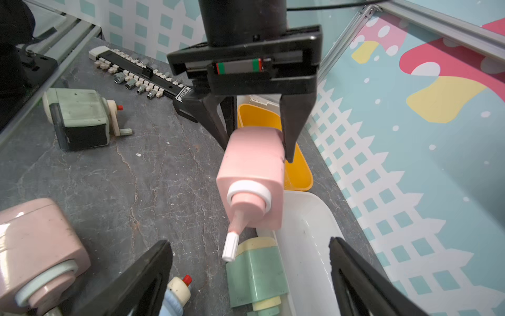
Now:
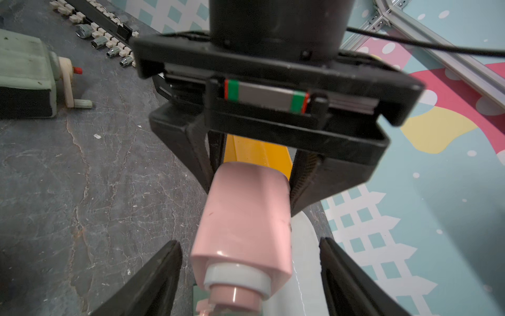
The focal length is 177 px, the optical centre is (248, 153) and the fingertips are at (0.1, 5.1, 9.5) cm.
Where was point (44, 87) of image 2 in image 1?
[102, 122]
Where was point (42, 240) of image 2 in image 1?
[112, 231]
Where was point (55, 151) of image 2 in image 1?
[112, 168]
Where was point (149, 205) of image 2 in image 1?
[183, 203]
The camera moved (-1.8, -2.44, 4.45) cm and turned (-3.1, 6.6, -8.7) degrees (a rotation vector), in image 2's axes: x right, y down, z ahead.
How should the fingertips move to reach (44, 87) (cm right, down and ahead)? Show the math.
Same point in image 1: (102, 122)
Lens distortion: small
Without the rotation = (102, 122) rotated by (3.1, -6.6, 8.7) degrees = (70, 82)
Disparity in x = 70 - 44 = 26 px
Pixels from centre = 70 - 248 = -178 px
Depth = (focal length · move right - pixels from centre · move ahead) / disparity = (177 · (-1.8) - (-178) · 4.45) / 26 = (-318.6 - (-792.1)) / 26 = 473.5 / 26 = 18.2 cm
Right of the camera ≈ -21.2 cm
Down from the camera ≈ -6.3 cm
From the fingertips = (right, down, depth) - fingertips = (-21.2, -6.3, 18.2) - (0.1, 5.1, 9.5) = (-21.3, -11.4, 8.7) cm
Would closing now pinch that exact spot? no
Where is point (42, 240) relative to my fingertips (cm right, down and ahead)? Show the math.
Same point in image 1: (112, 231)
Lens distortion: small
Without the rotation = (112, 231) rotated by (3.1, -6.6, 8.7) degrees = (69, 203)
Disparity in y = 203 - 240 = -37 px
Pixels from centre = 203 - 153 = 50 px
Depth = (focal length · move down - pixels from centre · move ahead) / disparity = (177 · (-2.44) - 50 · 4.45) / (-37) = (-431.88 - 222.5) / (-37) = -654.38 / (-37) = 17.7 cm
Right of the camera ≈ -20.7 cm
Down from the camera ≈ 8.2 cm
From the fingertips = (right, down, depth) - fingertips = (-20.7, 8.2, 17.7) - (0.1, 5.1, 9.5) = (-20.8, 3.1, 8.2) cm
Would closing now pinch that exact spot? no
